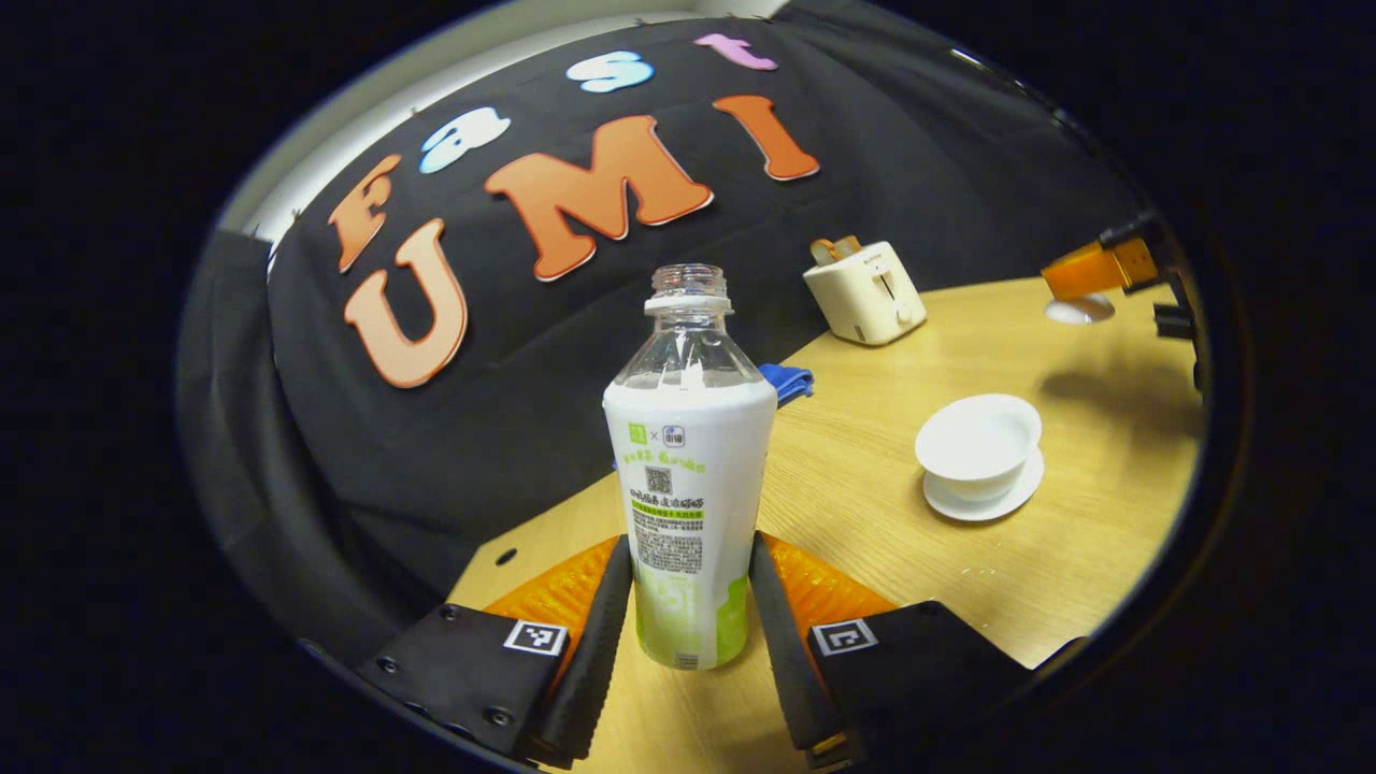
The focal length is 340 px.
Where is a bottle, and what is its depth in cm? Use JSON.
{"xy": [690, 473], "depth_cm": 10.0}
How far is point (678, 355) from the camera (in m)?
0.11
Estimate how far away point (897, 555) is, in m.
0.18
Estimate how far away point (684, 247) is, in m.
0.56
